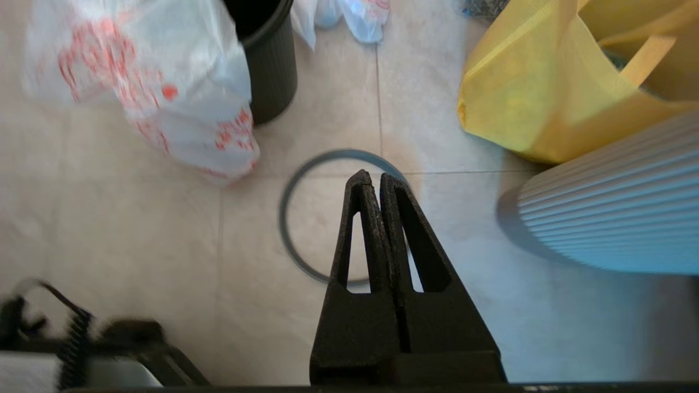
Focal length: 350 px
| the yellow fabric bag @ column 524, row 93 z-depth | 541 mm |
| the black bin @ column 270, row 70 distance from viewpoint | 512 mm |
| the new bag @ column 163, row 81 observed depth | 372 mm |
